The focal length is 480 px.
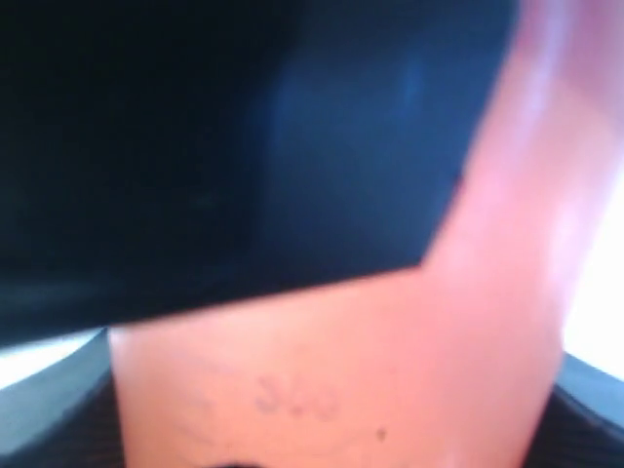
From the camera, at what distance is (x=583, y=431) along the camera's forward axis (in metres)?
0.070

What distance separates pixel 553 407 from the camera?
0.244 ft

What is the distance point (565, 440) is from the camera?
0.239ft

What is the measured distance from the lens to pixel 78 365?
0.261 ft
